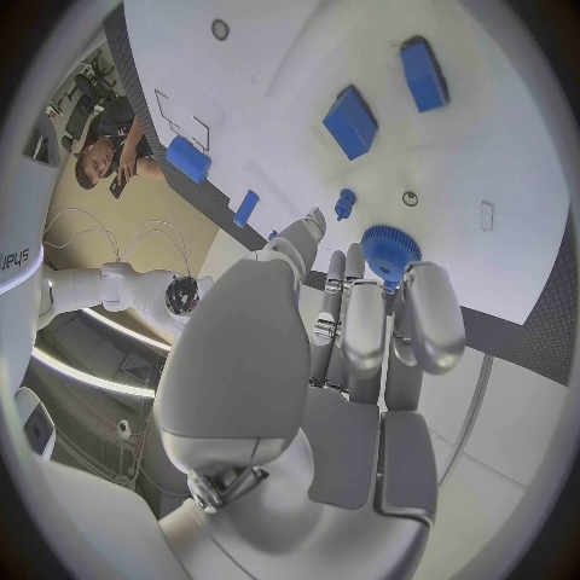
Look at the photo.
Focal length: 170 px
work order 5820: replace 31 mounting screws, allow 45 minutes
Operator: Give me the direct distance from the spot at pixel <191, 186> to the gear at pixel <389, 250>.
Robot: ~48.4 cm
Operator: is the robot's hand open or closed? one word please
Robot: open
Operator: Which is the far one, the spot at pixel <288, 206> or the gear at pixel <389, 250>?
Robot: the spot at pixel <288, 206>
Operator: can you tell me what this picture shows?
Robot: a fisheye view from a robot's wrist shows its grey hand reaching over a white table with several blue parts on it, while a person sits off to the left.
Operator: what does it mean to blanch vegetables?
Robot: boil them briefly, then cool in ice water
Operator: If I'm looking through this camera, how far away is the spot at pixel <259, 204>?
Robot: ~21.6 cm
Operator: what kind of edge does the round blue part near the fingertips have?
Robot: it has ridged teeth running around its edge.
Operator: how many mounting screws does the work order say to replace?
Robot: it says to replace 31 mounting screws.
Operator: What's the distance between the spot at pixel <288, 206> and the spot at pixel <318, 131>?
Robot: ~10.9 cm
